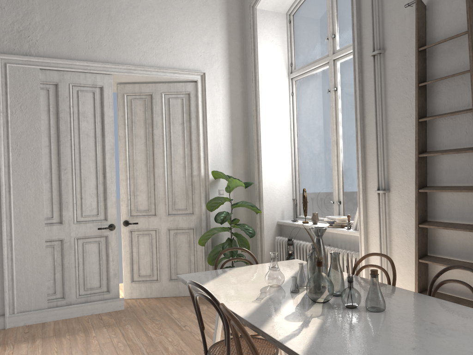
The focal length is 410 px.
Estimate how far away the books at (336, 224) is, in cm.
453.6
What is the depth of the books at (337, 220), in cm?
452.6
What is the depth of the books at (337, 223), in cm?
453.3
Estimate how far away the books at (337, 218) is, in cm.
451.7
